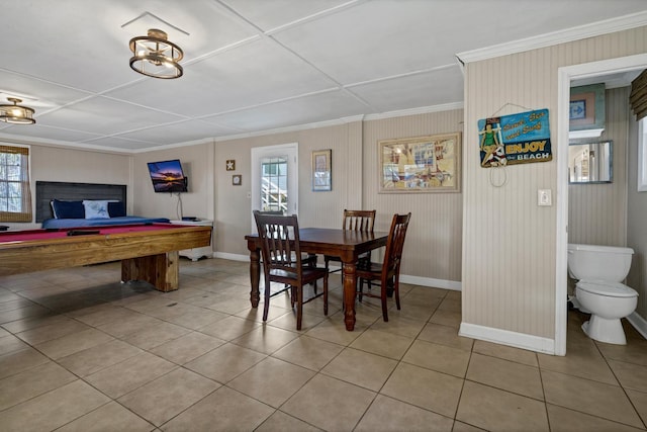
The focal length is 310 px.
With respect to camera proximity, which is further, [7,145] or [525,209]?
[7,145]

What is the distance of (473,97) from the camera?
103 inches

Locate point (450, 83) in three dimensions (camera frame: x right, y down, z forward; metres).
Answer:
(1.36, -1.42, 3.29)

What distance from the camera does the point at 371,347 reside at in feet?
7.93

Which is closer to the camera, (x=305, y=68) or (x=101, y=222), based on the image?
(x=305, y=68)

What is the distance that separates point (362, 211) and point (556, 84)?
2303 mm

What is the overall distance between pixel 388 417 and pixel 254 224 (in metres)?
4.45

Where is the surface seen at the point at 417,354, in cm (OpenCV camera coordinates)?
(70, 104, 230)

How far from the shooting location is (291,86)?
11.1 feet

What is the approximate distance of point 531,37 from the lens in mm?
2336

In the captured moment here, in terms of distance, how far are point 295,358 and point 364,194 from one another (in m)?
2.84

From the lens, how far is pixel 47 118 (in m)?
4.64

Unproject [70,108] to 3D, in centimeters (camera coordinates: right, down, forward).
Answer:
(-343, -145, 415)

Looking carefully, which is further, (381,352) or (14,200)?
(14,200)

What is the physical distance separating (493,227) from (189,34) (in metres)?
2.85

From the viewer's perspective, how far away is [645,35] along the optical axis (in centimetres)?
209

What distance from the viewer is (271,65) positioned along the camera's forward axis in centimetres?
285

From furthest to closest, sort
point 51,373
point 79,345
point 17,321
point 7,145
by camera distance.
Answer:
point 7,145
point 17,321
point 79,345
point 51,373

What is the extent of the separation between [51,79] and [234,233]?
3.51 m

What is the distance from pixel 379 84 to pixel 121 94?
301 cm

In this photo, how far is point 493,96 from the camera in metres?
2.54

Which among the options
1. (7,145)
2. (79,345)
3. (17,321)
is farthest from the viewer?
(7,145)

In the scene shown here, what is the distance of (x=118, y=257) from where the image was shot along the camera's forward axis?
3.07 meters
